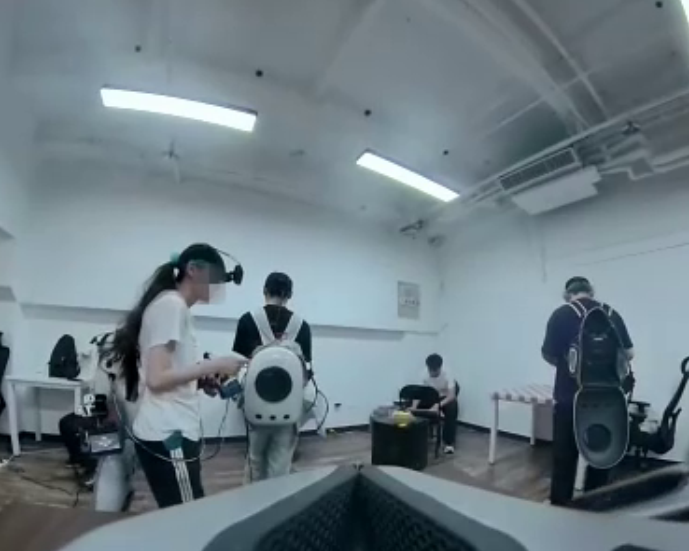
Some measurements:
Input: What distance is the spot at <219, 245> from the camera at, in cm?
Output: 353.7 cm
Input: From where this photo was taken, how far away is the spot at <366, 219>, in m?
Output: 4.599 m
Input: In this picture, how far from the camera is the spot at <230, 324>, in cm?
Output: 343.0 cm
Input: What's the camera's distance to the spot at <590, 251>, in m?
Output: 2.807 m
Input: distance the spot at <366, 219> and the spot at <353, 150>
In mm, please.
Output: 1344 mm
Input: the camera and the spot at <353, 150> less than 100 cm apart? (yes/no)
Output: no
